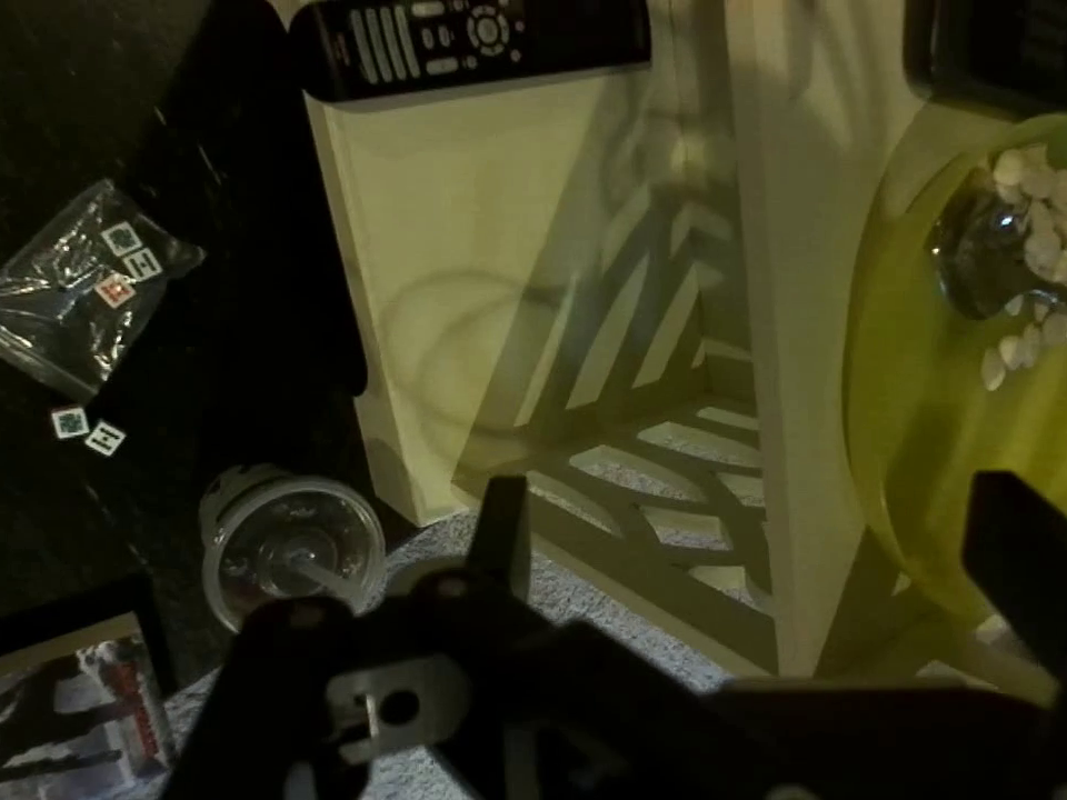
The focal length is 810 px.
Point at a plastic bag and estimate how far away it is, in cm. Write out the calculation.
Position in the image: (57, 315)
Edge pixels: (15, 366), (139, 209)
Apparent size = √((139 - 15)² + (366 - 209)²) = 200 px
Real size ≈ 11.7 cm
Distance = focal length × real size / apparent size = 810 × 11.7 / 200 = 47.4 cm
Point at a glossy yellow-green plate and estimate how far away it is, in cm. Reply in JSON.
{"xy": [936, 429], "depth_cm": 30.9}
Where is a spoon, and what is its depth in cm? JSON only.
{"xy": [976, 237], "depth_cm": 29.0}
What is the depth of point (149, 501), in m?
0.531
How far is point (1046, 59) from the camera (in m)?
0.274
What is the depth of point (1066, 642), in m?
0.128
